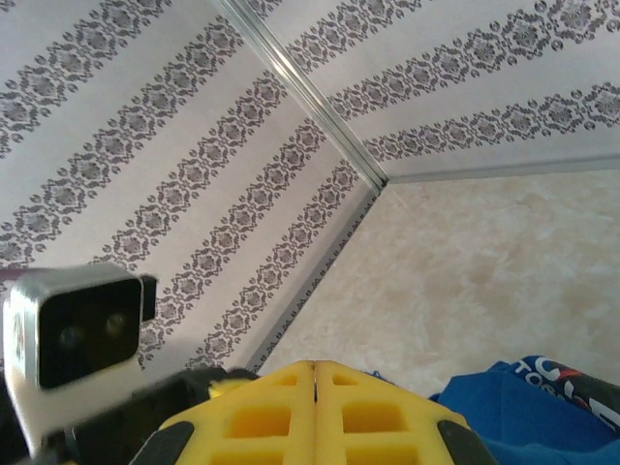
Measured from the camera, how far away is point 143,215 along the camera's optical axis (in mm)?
710

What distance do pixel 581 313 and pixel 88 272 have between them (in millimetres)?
483

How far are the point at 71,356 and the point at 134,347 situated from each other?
28 mm

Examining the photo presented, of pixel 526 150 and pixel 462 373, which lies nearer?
pixel 462 373

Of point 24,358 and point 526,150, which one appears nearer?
point 24,358

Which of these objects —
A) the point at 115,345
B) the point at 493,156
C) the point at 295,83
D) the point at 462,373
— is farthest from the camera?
the point at 295,83

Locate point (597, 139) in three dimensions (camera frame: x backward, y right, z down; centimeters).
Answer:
(-54.4, 41.4, -14.1)

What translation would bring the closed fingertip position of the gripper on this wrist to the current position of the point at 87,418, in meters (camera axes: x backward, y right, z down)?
(-0.059, -0.090, 0.038)

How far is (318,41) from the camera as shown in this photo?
721mm

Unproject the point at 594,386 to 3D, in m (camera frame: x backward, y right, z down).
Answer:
(-0.310, 0.234, 0.123)

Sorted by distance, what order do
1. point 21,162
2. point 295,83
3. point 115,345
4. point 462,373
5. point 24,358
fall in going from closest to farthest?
point 24,358 → point 115,345 → point 462,373 → point 21,162 → point 295,83

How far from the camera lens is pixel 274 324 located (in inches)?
33.80

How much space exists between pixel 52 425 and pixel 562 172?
66.4 cm

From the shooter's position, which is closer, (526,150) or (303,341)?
(526,150)

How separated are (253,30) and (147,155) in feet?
1.093

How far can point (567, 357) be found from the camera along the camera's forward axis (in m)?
0.403

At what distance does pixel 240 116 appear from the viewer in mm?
790

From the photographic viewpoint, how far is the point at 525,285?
0.494 metres

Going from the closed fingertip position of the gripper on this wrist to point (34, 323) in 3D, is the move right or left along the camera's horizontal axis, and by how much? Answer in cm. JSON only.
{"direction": "left", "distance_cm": 9.9}

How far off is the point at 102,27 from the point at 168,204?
32.2 centimetres

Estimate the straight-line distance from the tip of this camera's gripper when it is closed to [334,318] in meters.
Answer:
0.637

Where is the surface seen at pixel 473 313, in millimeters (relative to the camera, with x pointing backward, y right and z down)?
(-519, 223, 105)

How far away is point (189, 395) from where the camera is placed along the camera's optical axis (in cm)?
18.5

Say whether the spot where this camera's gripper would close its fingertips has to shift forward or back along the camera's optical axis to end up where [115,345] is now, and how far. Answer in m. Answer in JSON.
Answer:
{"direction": "forward", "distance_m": 0.071}

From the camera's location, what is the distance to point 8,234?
60.8 centimetres

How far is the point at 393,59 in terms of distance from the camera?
2.140 ft

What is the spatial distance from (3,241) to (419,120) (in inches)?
29.67
